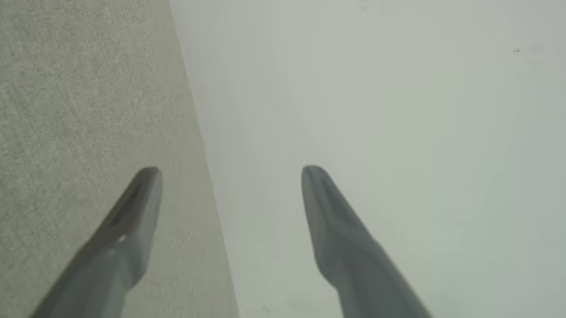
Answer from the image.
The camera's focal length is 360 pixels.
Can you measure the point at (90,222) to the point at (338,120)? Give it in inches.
21.2 in
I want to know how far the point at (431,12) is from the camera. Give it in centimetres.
58.0 cm
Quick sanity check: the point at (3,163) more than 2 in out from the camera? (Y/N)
Y
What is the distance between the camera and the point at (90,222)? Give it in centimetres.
18.8 cm
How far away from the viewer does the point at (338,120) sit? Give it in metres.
0.674 m
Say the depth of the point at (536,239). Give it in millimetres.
832 mm
